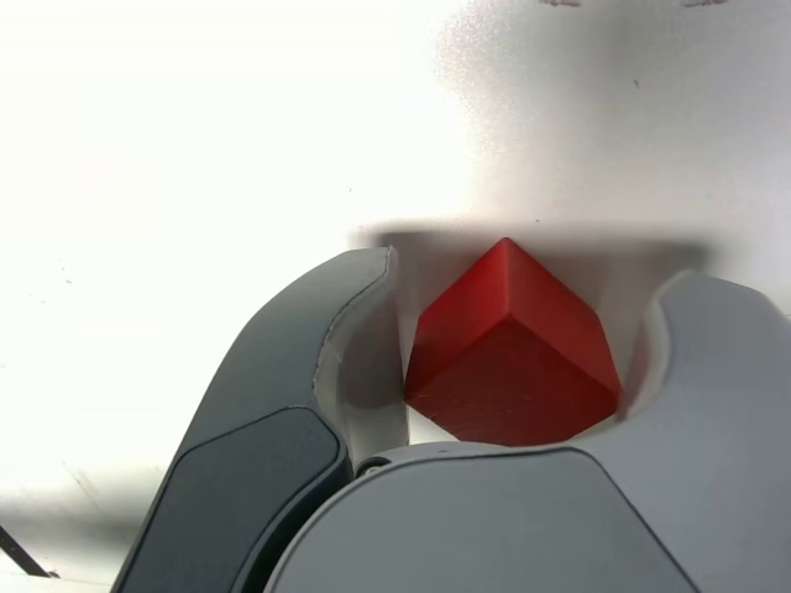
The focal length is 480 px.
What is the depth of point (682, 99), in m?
0.11
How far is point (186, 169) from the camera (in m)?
0.15
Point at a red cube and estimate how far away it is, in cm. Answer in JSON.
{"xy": [513, 352], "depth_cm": 11.2}
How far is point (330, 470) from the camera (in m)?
0.07
